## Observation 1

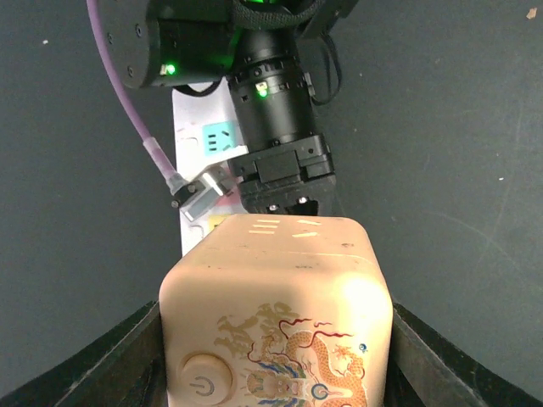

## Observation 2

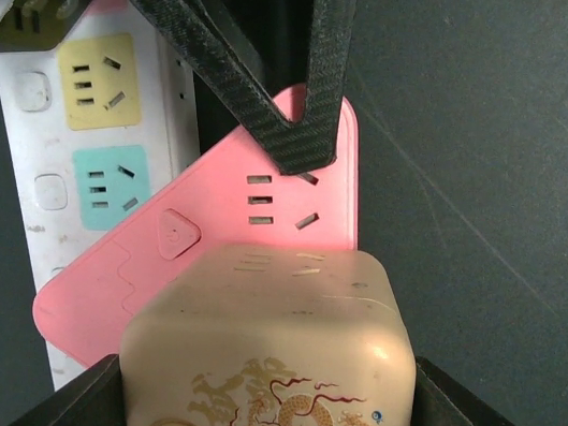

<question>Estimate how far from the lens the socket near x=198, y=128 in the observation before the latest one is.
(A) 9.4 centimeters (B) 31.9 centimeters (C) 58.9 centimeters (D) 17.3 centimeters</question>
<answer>B</answer>
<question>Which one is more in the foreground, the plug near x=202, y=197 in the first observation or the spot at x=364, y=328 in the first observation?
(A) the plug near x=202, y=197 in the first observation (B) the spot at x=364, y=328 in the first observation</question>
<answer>B</answer>
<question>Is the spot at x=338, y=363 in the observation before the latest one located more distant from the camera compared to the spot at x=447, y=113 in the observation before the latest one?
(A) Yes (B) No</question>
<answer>B</answer>
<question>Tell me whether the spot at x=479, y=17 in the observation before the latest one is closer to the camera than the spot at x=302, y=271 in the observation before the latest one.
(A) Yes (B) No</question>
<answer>B</answer>
